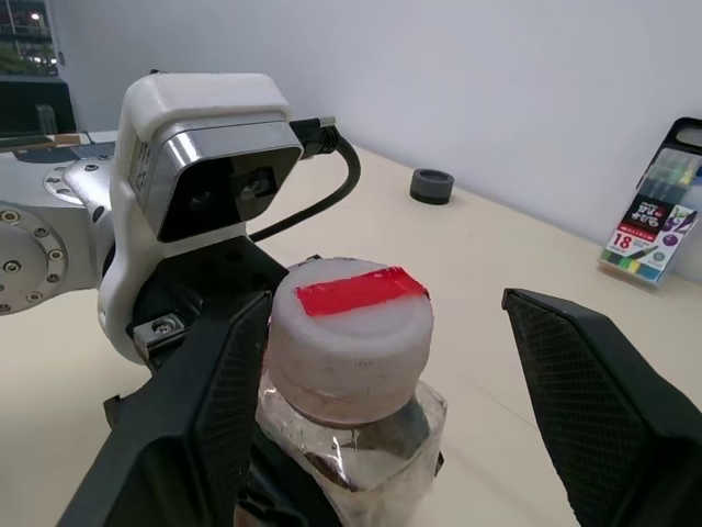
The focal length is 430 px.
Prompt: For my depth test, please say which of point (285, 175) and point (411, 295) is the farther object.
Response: My answer is point (285, 175).

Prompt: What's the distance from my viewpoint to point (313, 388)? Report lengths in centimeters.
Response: Estimated at 10.4 cm.

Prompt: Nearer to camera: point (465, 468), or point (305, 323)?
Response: Point (305, 323), it seems.

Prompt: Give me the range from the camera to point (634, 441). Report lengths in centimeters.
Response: Its depth is about 6.1 cm.

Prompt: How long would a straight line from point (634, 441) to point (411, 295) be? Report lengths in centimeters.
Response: Close to 6.0 cm.

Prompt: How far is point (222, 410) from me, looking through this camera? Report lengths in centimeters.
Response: About 6.7 cm.

